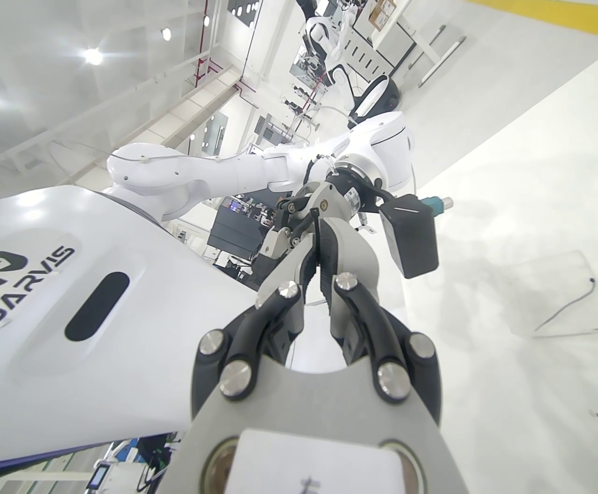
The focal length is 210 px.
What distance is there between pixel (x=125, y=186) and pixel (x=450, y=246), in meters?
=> Best guess: 0.614 meters.
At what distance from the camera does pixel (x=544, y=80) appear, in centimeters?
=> Around 115.3 centimeters.
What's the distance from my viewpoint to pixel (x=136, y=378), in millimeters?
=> Roughly 230 millimeters from the viewpoint.
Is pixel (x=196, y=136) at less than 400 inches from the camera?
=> yes
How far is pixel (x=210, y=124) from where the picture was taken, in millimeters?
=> It's 5754 millimeters away.
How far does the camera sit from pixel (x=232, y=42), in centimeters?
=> The depth is 547.6 centimeters.
